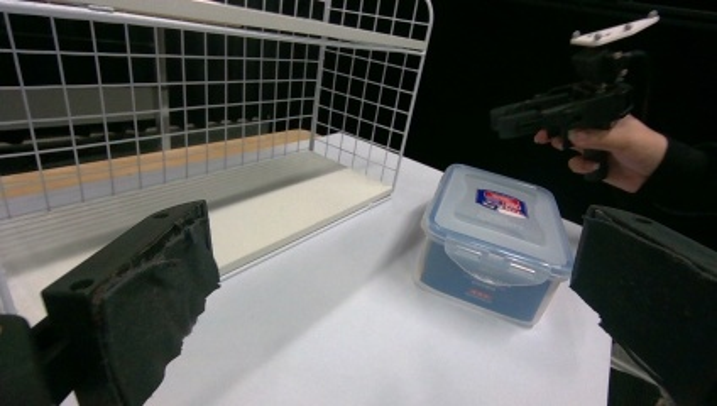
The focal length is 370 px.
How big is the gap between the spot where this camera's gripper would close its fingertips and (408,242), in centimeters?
29.7

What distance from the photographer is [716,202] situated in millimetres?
378

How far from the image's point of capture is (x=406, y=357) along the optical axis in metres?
0.260

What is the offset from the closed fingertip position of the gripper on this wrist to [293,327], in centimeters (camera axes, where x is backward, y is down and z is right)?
(-15.5, 8.5, -5.7)

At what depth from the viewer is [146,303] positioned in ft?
0.210

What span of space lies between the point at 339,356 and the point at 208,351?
0.086 m

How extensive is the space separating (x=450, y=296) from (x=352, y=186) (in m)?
0.201

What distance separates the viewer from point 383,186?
19.37 inches

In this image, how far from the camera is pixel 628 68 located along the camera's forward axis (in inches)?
14.18

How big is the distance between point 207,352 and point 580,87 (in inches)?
17.46

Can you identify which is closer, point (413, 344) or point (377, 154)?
point (413, 344)

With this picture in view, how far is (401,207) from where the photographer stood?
0.484m

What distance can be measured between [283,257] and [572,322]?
0.881 feet

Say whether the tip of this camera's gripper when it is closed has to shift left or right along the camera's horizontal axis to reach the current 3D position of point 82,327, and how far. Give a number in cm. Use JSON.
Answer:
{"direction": "left", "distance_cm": 5.1}

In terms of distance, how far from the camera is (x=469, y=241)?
29.6cm

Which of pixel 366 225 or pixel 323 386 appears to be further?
pixel 366 225

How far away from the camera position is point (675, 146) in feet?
1.255

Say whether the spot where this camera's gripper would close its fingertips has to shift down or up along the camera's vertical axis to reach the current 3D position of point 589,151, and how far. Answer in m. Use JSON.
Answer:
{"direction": "up", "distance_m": 0.065}

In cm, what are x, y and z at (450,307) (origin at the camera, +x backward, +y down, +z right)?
(-31.8, 9.1, 8.2)

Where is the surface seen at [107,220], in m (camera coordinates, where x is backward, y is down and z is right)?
(-0.317, 0.016, -0.217)

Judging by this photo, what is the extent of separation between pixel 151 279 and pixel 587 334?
1.181 feet

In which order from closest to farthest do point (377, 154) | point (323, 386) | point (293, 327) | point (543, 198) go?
point (323, 386), point (293, 327), point (543, 198), point (377, 154)

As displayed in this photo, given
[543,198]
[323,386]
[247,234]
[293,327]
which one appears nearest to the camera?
[323,386]

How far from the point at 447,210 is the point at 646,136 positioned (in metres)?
0.241

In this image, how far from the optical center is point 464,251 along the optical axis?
0.298m

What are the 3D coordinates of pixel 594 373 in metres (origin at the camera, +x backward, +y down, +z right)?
(-0.276, 0.130, 0.181)
